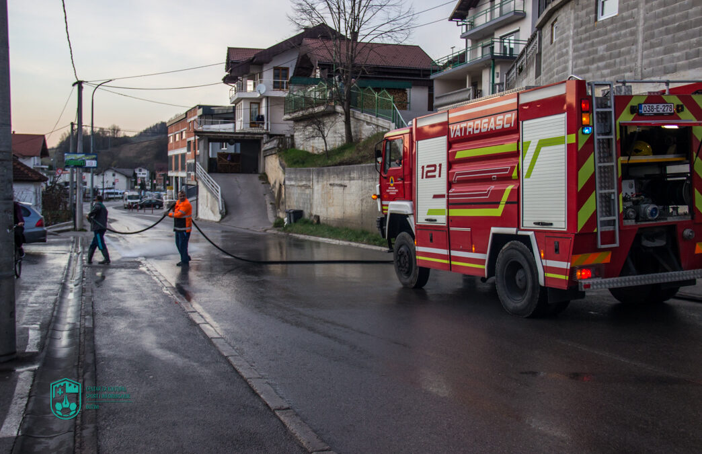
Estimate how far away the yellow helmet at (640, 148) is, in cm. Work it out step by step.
Edge pixels: (630, 153), (652, 153)
True size ≈ 29.5 cm
Apparent size = 652 - 630 = 22 px
Focal length ≈ 600 px
Distance = focal length * true size / apparent size = 600 * 29.5 / 22 = 804.5 cm
